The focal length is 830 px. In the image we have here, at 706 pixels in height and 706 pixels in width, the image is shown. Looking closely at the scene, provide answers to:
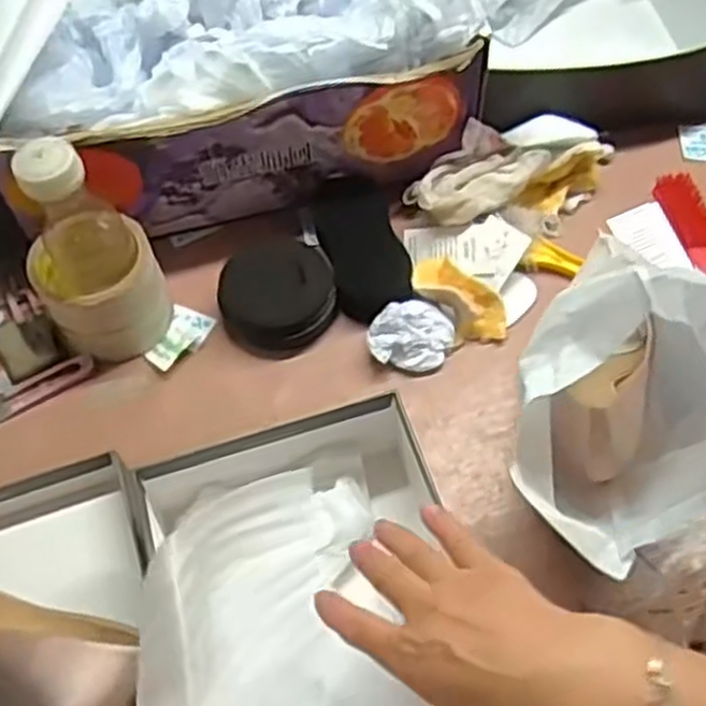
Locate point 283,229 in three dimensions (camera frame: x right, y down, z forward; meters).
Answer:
(-0.062, -0.111, 0.743)

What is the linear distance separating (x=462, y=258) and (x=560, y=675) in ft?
1.29

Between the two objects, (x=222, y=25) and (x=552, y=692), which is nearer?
(x=552, y=692)

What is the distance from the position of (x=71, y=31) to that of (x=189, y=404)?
0.33 meters

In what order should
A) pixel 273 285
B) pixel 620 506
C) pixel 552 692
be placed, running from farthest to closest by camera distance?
pixel 273 285
pixel 620 506
pixel 552 692

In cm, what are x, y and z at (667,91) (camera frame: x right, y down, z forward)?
(29.1, -24.2, 74.2)

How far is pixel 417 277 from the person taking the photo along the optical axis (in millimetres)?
676

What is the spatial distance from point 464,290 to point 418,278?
0.145ft

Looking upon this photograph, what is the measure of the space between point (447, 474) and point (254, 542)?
156mm

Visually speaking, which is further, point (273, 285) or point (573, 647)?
point (273, 285)

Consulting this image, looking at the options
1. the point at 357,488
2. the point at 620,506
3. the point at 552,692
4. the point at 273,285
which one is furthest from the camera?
the point at 273,285

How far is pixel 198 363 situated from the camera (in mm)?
665

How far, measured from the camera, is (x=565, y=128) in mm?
699

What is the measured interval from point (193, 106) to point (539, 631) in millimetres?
442

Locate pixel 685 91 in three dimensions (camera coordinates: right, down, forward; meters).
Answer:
(0.308, -0.243, 0.743)

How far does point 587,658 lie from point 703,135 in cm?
57.4

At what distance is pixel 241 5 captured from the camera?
65.6cm

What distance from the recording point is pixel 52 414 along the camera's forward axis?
63.2cm

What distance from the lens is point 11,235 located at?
68.5cm

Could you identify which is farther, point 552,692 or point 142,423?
point 142,423

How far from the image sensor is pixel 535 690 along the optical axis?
0.36 m

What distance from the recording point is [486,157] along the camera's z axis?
27.97 inches

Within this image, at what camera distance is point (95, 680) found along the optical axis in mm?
473
